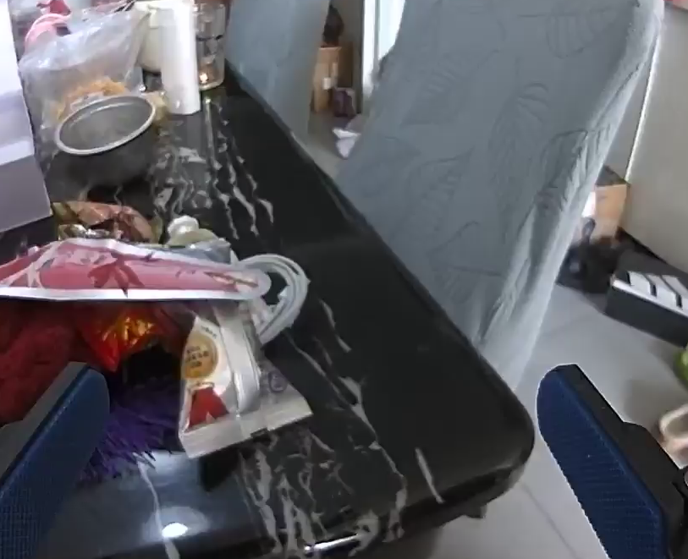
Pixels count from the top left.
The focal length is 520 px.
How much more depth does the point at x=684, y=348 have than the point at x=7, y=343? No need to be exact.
about 1029 millimeters
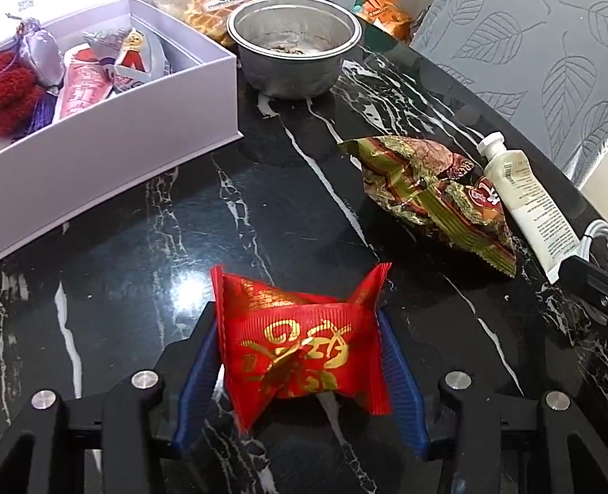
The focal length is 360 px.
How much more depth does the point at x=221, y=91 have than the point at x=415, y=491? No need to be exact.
about 73 millimeters
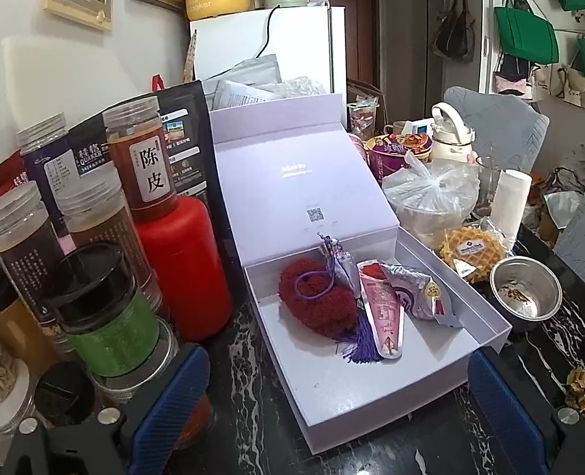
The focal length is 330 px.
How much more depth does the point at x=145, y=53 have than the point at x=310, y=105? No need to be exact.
about 198 millimeters
